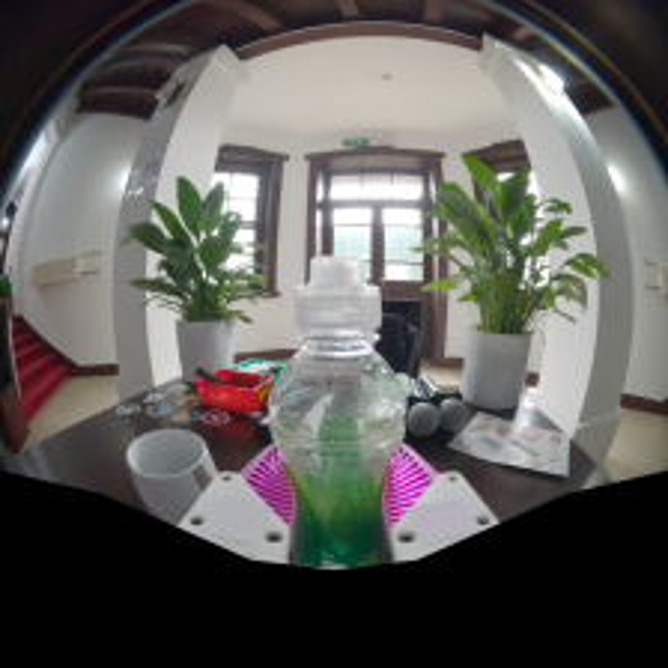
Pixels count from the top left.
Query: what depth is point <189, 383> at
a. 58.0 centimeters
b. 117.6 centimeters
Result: a
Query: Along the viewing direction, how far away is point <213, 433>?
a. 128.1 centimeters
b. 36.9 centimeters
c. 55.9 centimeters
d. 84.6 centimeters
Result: b
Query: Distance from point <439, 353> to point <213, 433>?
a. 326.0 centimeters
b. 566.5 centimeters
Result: a
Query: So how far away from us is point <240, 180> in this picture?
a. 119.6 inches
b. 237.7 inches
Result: a
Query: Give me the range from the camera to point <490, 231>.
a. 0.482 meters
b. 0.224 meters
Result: a
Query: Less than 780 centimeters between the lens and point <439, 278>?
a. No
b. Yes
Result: b
